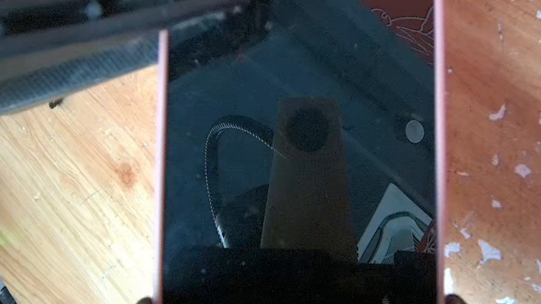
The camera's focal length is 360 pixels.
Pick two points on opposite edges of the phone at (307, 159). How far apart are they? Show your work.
Real span ≈ 7.7 cm
Endpoints: (158, 159), (444, 159)
Apparent span = 444 - 158 = 286 px
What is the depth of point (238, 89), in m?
0.098
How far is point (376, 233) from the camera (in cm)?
9.1
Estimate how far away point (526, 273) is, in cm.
14.6
